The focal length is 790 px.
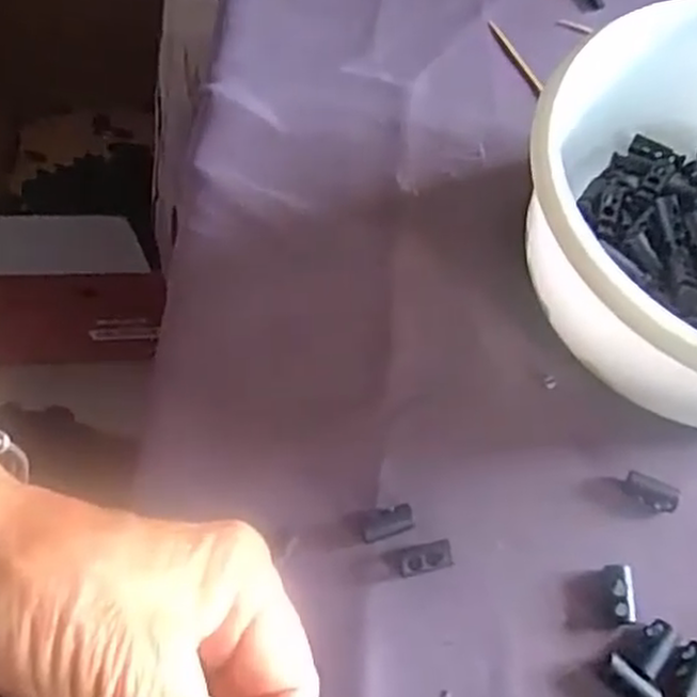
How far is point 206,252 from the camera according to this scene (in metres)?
0.327

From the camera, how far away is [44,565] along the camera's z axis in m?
0.203

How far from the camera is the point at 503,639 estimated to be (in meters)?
0.271

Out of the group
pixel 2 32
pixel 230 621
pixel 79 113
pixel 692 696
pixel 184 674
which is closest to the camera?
pixel 184 674

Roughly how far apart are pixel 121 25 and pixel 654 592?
0.804 metres

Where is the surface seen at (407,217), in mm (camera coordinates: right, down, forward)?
(25, -57, 333)

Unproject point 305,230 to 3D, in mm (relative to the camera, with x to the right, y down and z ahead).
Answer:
(-18, -51, 330)

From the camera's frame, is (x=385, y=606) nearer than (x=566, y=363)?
Yes

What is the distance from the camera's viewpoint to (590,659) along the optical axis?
0.268 metres

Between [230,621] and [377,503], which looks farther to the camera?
[377,503]

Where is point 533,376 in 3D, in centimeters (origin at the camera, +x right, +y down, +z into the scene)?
(7.2, 1.0, 30.6)

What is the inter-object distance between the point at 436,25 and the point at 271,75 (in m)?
0.091

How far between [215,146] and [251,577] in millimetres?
189

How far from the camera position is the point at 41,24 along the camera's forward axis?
2.760 ft

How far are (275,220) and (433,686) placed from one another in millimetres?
184

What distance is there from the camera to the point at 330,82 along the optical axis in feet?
1.168

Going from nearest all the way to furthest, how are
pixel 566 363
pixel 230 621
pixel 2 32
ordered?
1. pixel 230 621
2. pixel 566 363
3. pixel 2 32

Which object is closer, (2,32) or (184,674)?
(184,674)

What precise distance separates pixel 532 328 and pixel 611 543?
0.274 feet

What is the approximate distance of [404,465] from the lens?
0.292m

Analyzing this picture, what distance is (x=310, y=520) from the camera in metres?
0.285

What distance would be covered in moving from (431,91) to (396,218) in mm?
75

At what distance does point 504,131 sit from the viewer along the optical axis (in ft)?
1.158
